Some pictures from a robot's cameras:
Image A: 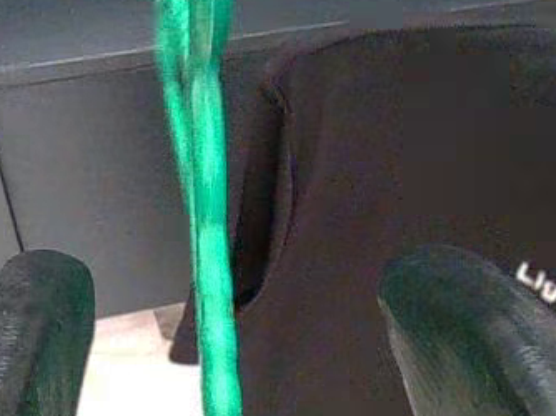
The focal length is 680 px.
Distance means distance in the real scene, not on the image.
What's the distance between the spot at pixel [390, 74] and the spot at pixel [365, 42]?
1.6 cm.
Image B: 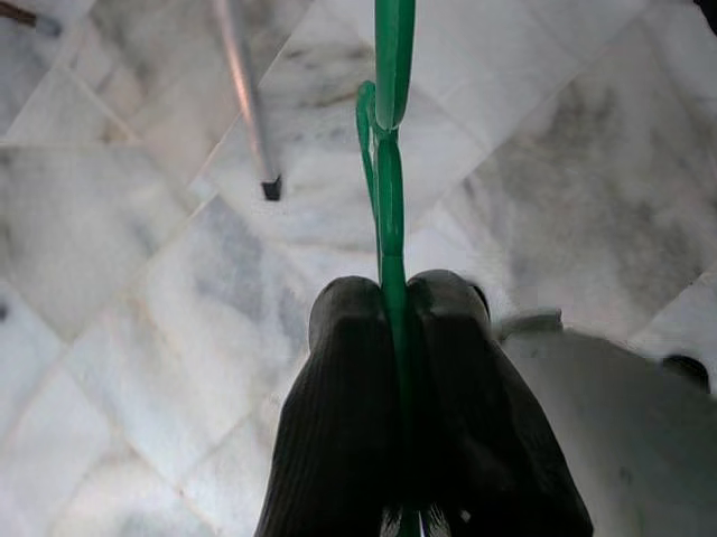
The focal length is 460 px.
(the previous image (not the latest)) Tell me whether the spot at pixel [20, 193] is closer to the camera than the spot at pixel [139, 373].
Yes.
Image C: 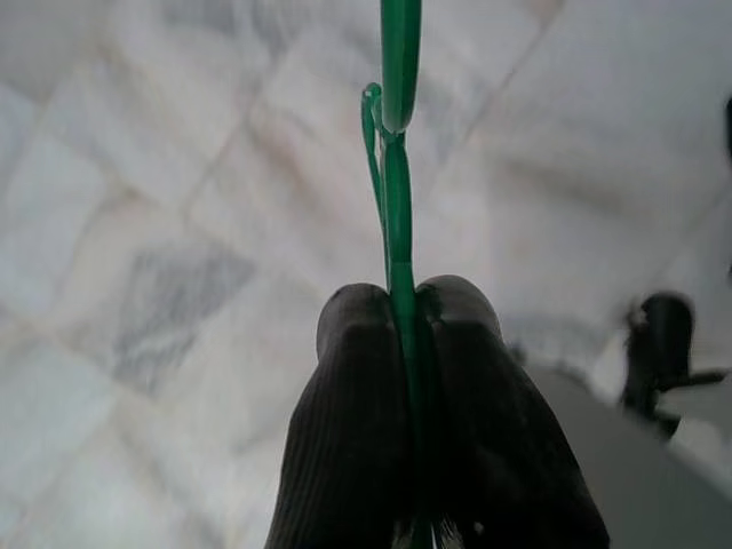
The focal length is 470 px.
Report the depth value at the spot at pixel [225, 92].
67.7 cm.
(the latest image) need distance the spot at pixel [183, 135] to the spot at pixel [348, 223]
27.8 cm.
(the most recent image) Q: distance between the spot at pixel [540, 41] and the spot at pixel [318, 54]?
31.1 cm.
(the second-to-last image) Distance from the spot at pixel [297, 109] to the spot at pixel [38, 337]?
54.4 cm.
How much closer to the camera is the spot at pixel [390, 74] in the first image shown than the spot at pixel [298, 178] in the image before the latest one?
39.7 cm.
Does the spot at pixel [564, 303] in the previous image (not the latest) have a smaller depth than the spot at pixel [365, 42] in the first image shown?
No.
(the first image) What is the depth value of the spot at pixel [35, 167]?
57.6 cm.
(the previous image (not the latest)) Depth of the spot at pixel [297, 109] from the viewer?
67.7 cm.
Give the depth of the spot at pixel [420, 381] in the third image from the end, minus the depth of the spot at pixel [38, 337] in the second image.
-62.8 cm.
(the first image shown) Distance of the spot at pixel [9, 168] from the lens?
56.5 cm.
